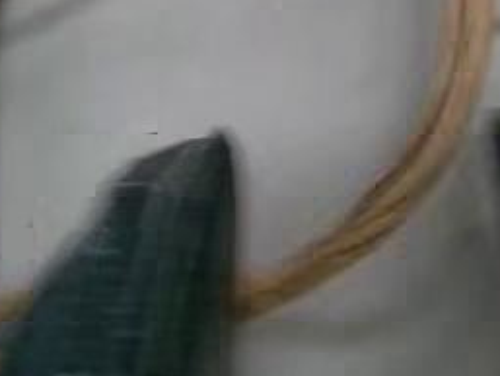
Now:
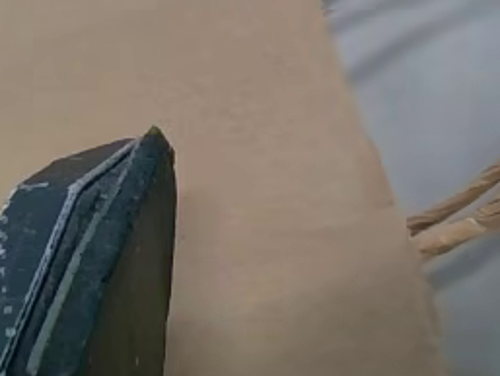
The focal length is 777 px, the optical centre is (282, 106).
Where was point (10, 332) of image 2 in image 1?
on the gripper
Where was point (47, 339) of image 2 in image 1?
on the gripper
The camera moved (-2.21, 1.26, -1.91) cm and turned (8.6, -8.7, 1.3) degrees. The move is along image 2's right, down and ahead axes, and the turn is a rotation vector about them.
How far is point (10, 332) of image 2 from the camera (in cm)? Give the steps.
Match in image 1: it moves with the camera, so can't triangulate
Depth by eye ≈ 6.1 cm
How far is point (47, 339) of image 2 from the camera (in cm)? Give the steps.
Match in image 1: it moves with the camera, so can't triangulate
Depth by eye ≈ 6.1 cm
